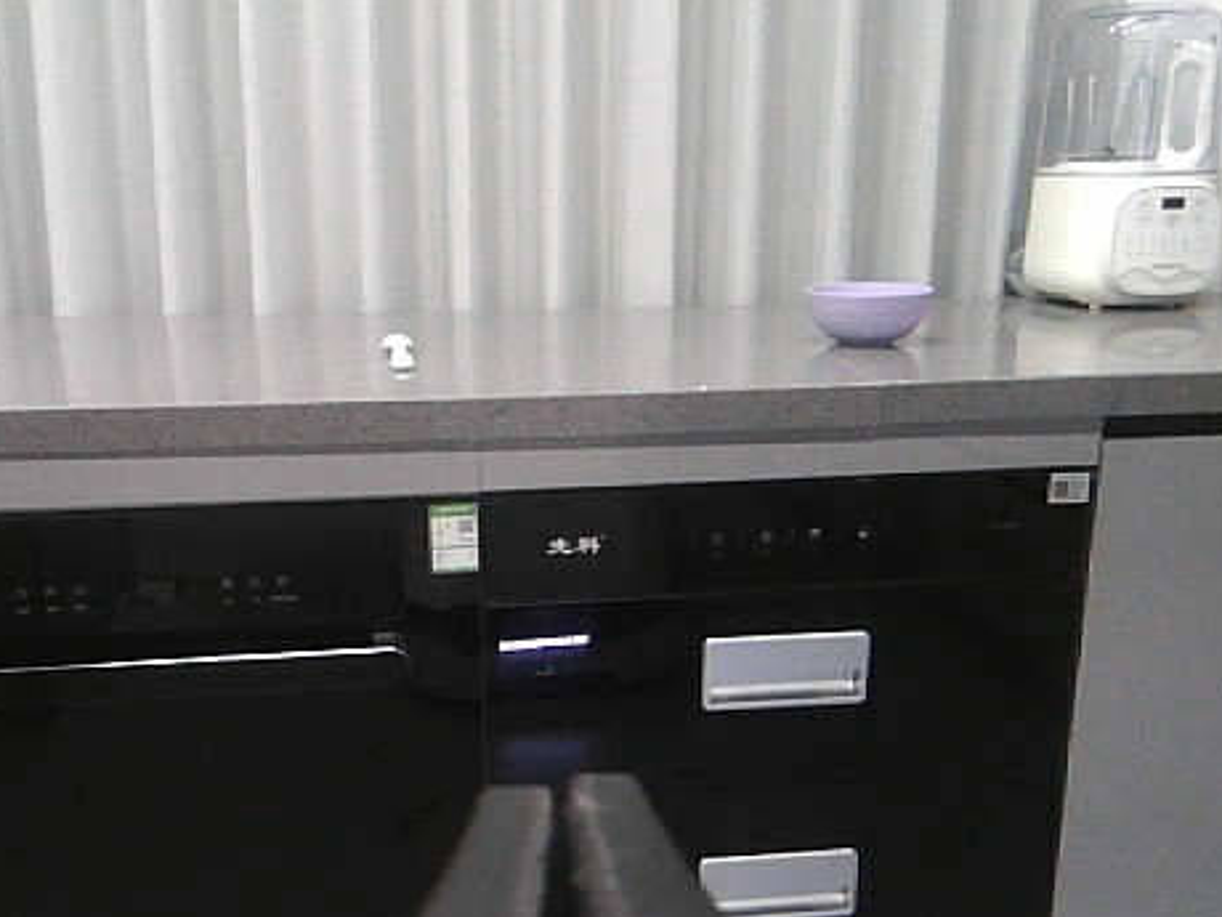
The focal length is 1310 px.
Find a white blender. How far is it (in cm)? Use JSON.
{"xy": [1125, 208], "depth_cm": 159.5}
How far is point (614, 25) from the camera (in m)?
1.698
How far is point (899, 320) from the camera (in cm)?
136.4
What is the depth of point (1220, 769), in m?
1.355
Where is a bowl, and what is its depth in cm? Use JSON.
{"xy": [854, 312], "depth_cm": 136.0}
